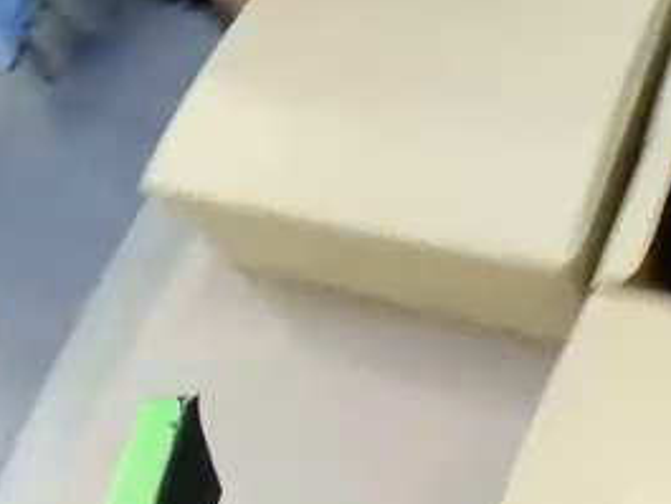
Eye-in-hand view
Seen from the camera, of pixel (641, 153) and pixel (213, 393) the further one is pixel (213, 393).
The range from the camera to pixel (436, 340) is 17.9 inches.
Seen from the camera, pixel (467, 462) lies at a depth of 16.3 inches.
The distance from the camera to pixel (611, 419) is 11.8 inches.
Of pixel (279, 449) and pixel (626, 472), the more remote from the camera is pixel (279, 449).
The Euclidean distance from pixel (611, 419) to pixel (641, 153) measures 5.4 inches.
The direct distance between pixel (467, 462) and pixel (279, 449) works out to 4.0 inches.
